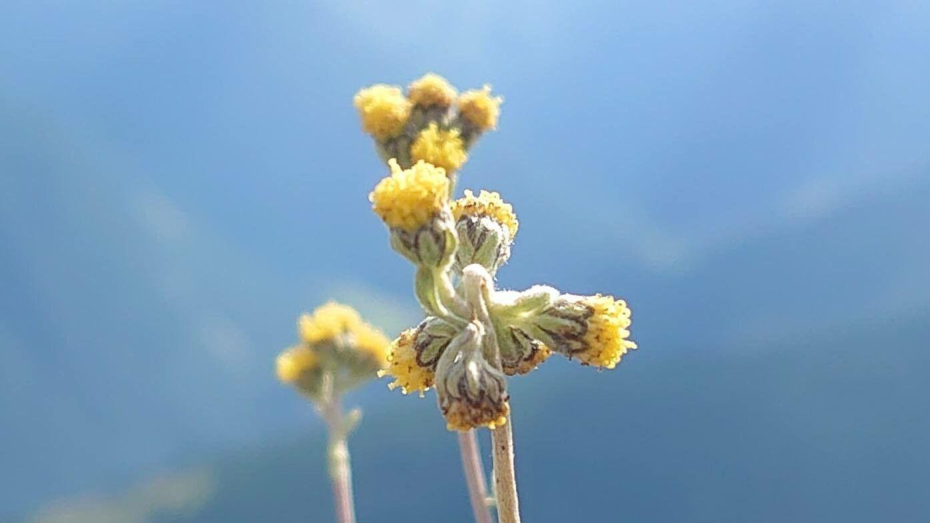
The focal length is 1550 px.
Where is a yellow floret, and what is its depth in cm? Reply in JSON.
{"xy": [410, 196], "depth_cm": 7.9}
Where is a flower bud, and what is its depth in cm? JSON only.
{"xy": [471, 385], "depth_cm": 7.4}
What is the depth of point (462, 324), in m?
0.08
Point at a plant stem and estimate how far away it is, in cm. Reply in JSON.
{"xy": [505, 473], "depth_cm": 7.2}
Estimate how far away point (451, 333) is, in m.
0.08
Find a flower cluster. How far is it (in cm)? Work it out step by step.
Location: (470, 264)
Edge pixels: (397, 89), (506, 418)
Size in the image = sqrt((506 - 397)^2 + (418 - 89)^2) = 347 px
Actual size ≈ 1.8 cm
Depth = focal length * actual size / size in the image = 1550 * 1.8 / 347 = 8.0 cm
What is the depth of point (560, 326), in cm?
7.9
